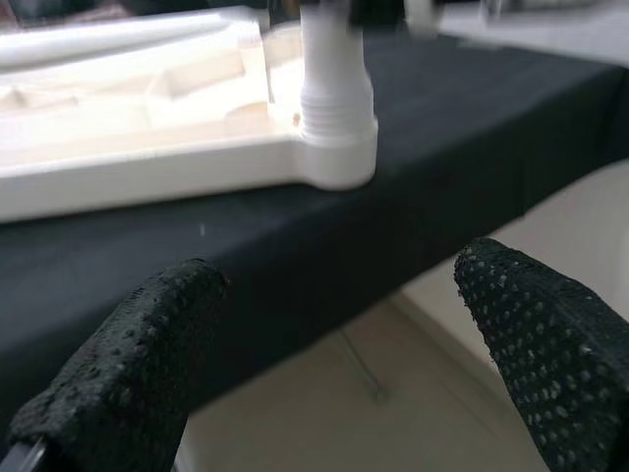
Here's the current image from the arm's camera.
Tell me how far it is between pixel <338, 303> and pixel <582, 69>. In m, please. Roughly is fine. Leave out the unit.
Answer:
0.39
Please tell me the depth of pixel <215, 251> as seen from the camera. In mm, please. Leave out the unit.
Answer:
259
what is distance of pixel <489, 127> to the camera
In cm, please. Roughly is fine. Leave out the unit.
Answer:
35
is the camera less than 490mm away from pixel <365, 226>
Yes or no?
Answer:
Yes.
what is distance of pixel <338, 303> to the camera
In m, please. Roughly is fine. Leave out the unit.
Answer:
0.32
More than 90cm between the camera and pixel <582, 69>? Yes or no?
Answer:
No.
